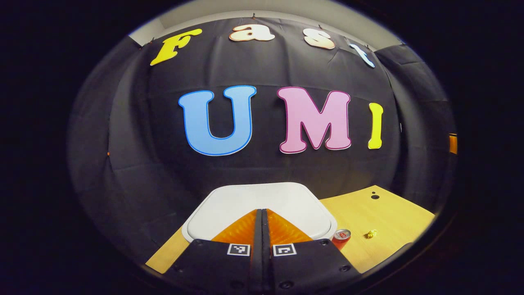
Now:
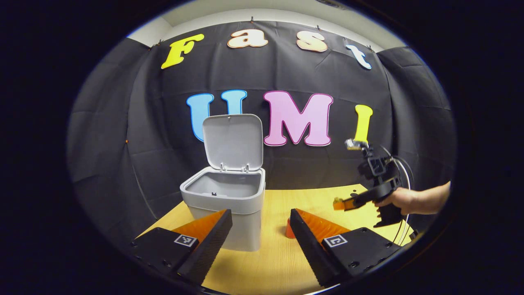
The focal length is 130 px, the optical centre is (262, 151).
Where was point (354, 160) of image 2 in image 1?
[371, 161]
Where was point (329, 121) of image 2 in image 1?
[348, 121]
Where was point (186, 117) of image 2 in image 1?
[178, 121]
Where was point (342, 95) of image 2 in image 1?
[356, 93]
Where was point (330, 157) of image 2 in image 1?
[349, 161]
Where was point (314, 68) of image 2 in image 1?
[326, 64]
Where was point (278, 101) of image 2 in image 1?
[295, 98]
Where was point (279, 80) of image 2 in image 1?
[293, 75]
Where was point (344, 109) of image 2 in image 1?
[359, 108]
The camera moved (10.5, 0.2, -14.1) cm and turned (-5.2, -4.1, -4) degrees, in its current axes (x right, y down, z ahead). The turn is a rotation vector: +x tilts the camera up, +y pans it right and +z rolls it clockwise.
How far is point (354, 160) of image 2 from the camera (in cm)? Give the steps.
In image 1: (371, 161)
Lens distortion: too large to triangulate
Depth by eye ~ 68.8 cm
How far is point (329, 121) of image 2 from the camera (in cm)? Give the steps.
In image 1: (348, 121)
Lens distortion: too large to triangulate
Depth by eye ~ 61.5 cm
